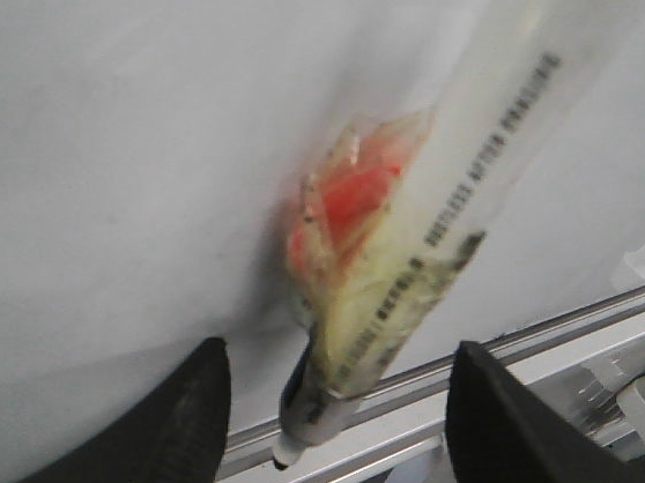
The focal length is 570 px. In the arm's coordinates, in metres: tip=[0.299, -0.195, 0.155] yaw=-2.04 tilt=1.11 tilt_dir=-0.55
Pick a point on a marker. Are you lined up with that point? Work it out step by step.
Marker: at (479, 157)
Going straight down, the gripper lands at: (339, 378)
Offset right in the picture ≈ 0.004 m
Offset up in the picture ≈ -0.003 m
Picture right, in the arm's axes = (cos(yaw), sin(yaw)) = (cos(-2.04), sin(-2.04)) = (-0.452, -0.892)
Picture up, in the arm's axes = (-sin(yaw), cos(yaw)) = (0.892, -0.452)
Move = offset right × picture right + offset up × picture up = 0.004 × (-0.452, -0.892) + (-0.003) × (0.892, -0.452) = (-0.004, -0.002) m
New position = tip + move = (0.299, -0.195) + (-0.004, -0.002) = (0.295, -0.197) m
Length of the move = √((-0.004)² + (-0.002)²) = 0.004 m
Lined up (within 0.02 m)? 0.004 < 0.02, so yes
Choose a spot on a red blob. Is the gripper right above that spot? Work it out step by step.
Red blob: at (353, 200)
Going straight down, the gripper lands at: (339, 378)
Offset right in the picture ≈ -0.007 m, ignoring height (the point only appears right of the landing spot because of the viewpoint)
Offset up in the picture ≈ 0.008 m
Picture right, in the arm's axes = (cos(yaw), sin(yaw)) = (cos(-2.04), sin(-2.04)) = (-0.452, -0.892)
Picture up, in the arm's axes = (-sin(yaw), cos(yaw)) = (0.892, -0.452)
Move = offset right × picture right + offset up × picture up = -0.007 × (-0.452, -0.892) + 0.008 × (0.892, -0.452) = (0.010, 0.003) m
New position = tip + move = (0.299, -0.195) + (0.010, 0.003) = (0.309, -0.192) m
Length of the move = √(0.010² + 0.003²) = 0.010 m
Lined up (within 0.02 m)? 0.010 < 0.02, so yes
